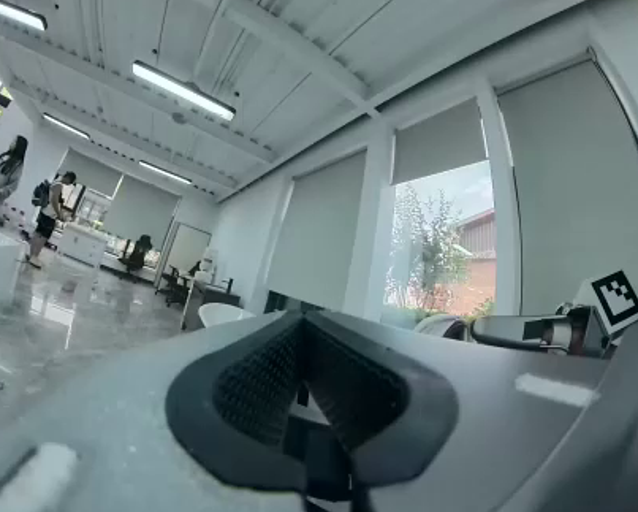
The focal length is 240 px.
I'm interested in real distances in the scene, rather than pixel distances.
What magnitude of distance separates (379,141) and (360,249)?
938 millimetres

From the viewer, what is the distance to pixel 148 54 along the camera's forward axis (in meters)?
1.528

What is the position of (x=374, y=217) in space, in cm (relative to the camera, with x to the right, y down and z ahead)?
(40.5, -26.7, 171.4)

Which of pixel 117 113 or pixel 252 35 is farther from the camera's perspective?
pixel 117 113

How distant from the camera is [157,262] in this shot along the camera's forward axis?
4316mm

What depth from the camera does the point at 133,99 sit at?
1.995 meters

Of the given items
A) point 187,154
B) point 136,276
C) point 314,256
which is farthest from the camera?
point 136,276

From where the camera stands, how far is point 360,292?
1651 millimetres

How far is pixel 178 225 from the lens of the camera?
13.663 ft

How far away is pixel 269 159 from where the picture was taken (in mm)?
3188

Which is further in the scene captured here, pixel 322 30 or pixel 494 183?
pixel 322 30

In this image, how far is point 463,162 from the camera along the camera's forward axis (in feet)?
4.483

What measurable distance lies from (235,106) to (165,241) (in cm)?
313.6

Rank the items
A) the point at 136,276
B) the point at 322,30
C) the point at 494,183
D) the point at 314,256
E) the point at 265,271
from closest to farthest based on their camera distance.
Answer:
1. the point at 494,183
2. the point at 322,30
3. the point at 314,256
4. the point at 265,271
5. the point at 136,276

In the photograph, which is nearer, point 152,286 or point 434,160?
point 434,160

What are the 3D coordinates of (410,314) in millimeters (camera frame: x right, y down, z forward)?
(599, 397, 1575)

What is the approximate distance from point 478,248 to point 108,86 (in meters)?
4.032

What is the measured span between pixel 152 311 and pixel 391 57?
13.927 feet

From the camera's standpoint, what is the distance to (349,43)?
137.3cm

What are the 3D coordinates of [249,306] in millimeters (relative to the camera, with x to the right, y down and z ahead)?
(-825, 631, 2861)

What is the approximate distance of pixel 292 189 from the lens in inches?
125.21

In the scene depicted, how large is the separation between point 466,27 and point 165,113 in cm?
323.8

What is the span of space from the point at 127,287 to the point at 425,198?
15.745 ft
